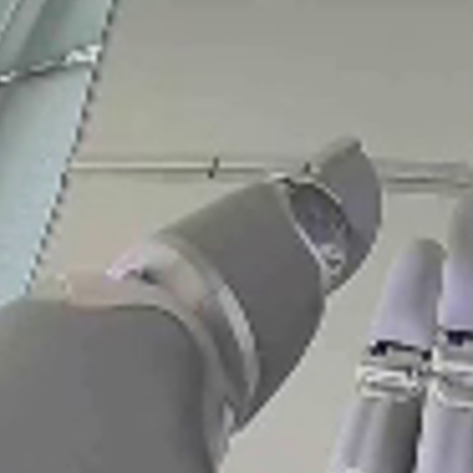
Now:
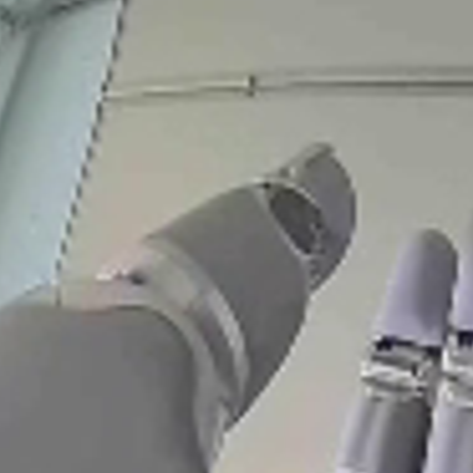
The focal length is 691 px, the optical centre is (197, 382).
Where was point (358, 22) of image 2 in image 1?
[319, 114]
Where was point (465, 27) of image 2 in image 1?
[422, 125]
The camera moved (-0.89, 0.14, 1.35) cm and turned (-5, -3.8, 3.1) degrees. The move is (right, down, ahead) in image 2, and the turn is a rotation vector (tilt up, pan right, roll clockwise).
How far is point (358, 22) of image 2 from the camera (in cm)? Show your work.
In image 1: (319, 114)
Lens distortion: too large to triangulate
Depth by eye ≈ 121.4 cm
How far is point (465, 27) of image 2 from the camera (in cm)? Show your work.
In image 1: (422, 125)
Lens distortion: too large to triangulate
Depth by eye ≈ 112.1 cm
